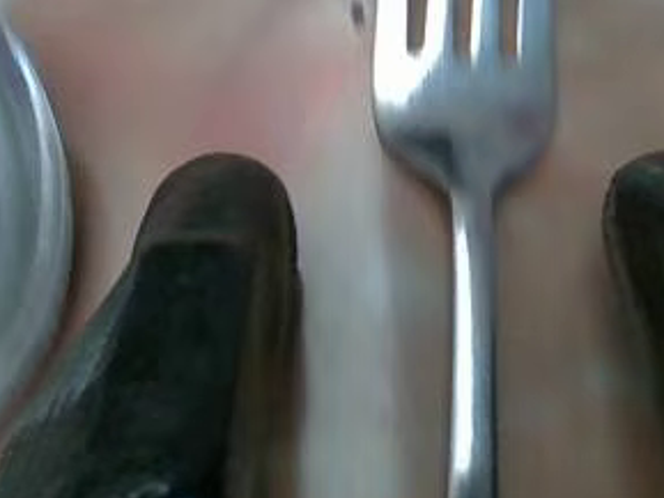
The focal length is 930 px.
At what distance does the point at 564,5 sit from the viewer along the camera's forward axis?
4.90 inches

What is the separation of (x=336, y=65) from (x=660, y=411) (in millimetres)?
59

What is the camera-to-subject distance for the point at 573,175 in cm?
11.3

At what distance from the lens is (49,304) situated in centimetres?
10.2

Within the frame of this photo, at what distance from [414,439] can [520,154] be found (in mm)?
37

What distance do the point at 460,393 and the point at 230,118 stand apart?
4.6 cm

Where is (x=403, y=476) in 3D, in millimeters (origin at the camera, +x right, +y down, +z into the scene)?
(7, 24, 97)

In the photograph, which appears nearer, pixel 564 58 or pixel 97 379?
pixel 97 379

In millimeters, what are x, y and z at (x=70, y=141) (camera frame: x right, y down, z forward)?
(-34, -14, 117)

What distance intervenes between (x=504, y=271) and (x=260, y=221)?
32mm

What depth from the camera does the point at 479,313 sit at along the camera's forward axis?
0.337 ft

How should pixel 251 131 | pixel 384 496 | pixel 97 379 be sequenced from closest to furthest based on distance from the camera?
1. pixel 97 379
2. pixel 384 496
3. pixel 251 131

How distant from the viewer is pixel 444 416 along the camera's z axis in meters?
0.100

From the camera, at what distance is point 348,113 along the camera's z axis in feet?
0.386

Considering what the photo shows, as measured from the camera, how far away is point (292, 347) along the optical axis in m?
0.103

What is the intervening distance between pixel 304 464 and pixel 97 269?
34 mm

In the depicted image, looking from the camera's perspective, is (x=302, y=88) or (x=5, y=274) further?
(x=302, y=88)

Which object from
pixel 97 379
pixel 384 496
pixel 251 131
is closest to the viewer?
pixel 97 379

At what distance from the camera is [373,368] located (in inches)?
4.03

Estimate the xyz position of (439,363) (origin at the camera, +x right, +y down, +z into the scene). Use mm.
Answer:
(12, 13, 102)

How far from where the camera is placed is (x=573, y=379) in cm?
10.1

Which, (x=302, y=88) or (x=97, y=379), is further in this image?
(x=302, y=88)
